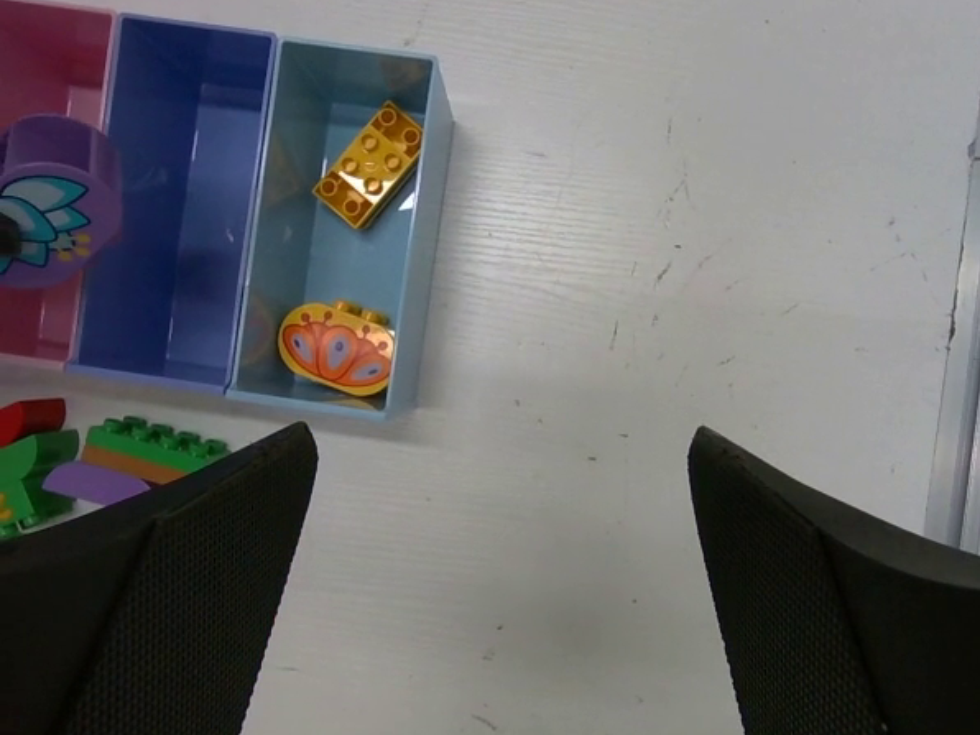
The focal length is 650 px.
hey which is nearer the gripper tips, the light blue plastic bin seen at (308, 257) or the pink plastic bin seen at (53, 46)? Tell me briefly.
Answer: The light blue plastic bin — that one's closer.
